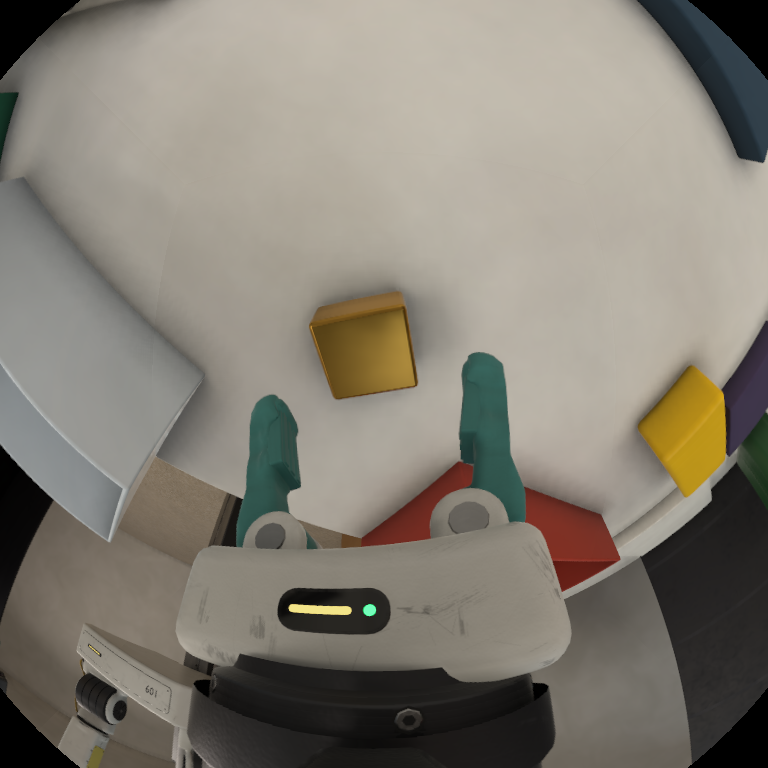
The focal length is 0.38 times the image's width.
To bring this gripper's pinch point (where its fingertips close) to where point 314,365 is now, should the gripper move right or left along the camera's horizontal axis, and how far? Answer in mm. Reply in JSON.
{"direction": "left", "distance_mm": 42}

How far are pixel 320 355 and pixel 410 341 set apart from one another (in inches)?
1.93

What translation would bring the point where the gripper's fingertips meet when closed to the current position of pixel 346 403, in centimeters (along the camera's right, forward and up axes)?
(-2.3, 8.8, -1.0)

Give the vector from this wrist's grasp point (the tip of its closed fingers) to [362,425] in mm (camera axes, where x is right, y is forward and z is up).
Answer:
(-12, 101, -27)

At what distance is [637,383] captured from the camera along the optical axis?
207 mm

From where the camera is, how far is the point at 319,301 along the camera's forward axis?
0.17m

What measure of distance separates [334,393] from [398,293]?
68 mm

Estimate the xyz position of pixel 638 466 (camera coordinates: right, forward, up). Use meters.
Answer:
(0.350, 0.288, -0.113)

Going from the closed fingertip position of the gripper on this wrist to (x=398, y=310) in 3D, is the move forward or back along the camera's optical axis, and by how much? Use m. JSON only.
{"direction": "forward", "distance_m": 0.020}

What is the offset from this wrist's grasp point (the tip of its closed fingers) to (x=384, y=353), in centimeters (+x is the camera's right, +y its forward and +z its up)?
(0.5, 3.4, 2.1)

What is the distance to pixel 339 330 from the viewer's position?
14.9 centimetres

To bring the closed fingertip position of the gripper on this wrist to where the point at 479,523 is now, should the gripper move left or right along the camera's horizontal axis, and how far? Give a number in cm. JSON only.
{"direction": "right", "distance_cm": 2.5}

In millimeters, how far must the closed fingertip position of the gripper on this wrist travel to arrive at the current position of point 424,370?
81

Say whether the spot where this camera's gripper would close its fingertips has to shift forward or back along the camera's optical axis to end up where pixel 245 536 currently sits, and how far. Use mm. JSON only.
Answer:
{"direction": "back", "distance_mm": 56}

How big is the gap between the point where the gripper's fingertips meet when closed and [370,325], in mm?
42

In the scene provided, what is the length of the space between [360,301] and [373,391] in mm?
52

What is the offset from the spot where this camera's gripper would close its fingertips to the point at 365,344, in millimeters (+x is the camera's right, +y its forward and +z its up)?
(-5, 31, 25)

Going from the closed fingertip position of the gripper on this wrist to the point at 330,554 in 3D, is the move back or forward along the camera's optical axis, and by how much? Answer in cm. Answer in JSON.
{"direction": "back", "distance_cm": 7.7}

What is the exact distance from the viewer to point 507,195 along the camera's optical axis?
13.1cm

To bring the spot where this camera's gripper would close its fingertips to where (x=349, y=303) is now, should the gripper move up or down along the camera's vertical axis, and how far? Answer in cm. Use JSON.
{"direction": "up", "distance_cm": 4.9}
